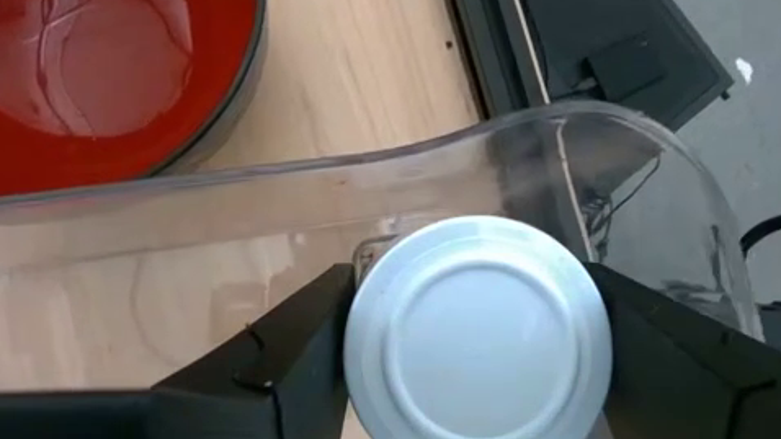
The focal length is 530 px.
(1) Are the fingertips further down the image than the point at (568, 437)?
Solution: No.
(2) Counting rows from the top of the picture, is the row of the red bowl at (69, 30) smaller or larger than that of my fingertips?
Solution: The row number is smaller for the red bowl at (69, 30).
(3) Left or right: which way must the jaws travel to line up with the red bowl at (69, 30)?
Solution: It's left for the red bowl at (69, 30).
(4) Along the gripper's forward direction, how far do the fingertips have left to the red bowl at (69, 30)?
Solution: 6.8 centimeters in the pointing direction.
